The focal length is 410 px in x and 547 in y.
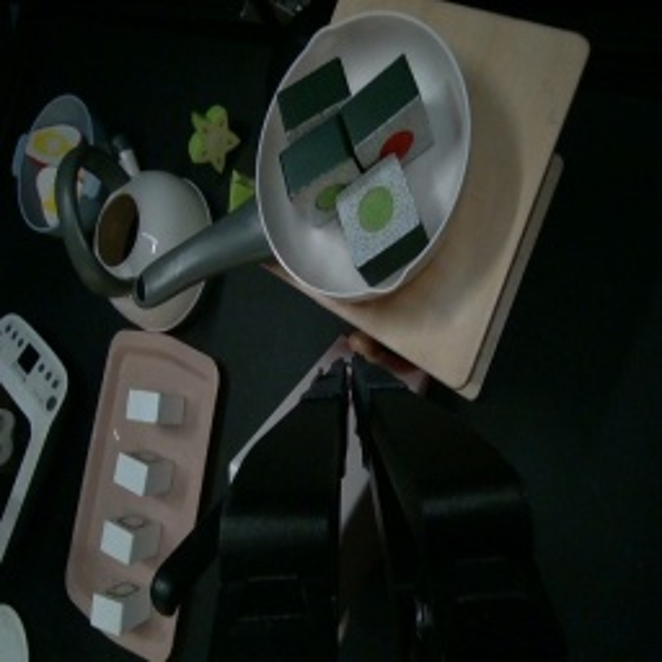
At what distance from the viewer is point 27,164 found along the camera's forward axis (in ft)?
1.566

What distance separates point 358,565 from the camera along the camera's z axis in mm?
256

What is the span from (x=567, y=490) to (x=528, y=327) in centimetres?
8.9

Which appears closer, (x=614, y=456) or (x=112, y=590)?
(x=614, y=456)

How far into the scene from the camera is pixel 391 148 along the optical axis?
21.2cm

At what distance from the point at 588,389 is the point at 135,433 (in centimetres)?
42.0

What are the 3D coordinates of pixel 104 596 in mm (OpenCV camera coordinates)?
(-211, 185, 377)

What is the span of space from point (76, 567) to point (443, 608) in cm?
49.5

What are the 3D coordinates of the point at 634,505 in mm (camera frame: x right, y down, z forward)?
(199, 85, 263)

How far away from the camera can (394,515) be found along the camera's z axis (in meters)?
0.111

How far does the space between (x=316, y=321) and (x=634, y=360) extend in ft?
0.788

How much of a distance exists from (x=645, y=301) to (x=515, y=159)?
0.466 feet

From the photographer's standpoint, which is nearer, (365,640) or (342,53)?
(342,53)

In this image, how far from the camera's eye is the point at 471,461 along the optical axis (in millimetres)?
79

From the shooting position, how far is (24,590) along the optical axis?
0.477 meters

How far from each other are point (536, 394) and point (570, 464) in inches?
1.62

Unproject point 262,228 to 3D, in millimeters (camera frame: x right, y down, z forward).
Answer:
(-38, -44, 231)

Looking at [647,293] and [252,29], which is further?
[252,29]

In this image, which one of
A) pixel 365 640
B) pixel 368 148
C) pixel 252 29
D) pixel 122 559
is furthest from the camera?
pixel 252 29

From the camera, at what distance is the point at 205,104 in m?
0.455

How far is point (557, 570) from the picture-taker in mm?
276

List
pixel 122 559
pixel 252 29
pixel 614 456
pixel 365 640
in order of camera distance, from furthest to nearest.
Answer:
pixel 252 29
pixel 122 559
pixel 365 640
pixel 614 456

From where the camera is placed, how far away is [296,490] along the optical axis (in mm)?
75
